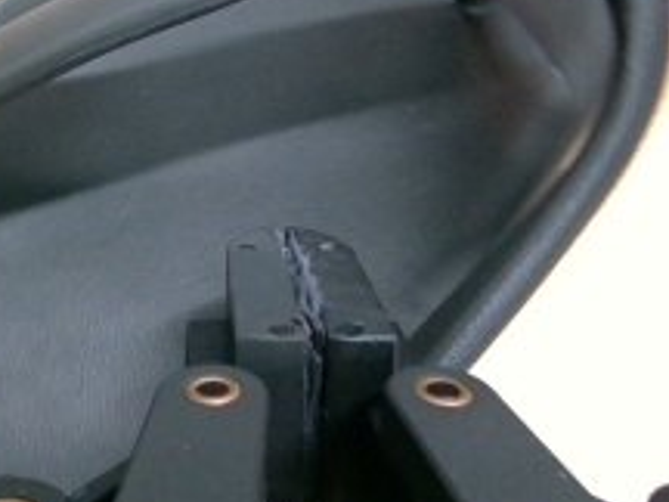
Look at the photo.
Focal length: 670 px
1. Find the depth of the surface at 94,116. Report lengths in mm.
Approximately 142 millimeters.
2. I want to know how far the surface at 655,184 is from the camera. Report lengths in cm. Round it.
That's 20 centimeters.
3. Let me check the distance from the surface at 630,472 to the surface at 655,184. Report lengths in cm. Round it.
About 8 centimeters apart.
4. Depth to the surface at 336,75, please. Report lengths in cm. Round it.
I'd estimate 17 centimeters.
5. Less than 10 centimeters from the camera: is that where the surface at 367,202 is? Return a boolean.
false
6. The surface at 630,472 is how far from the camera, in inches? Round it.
It's about 6 inches away.
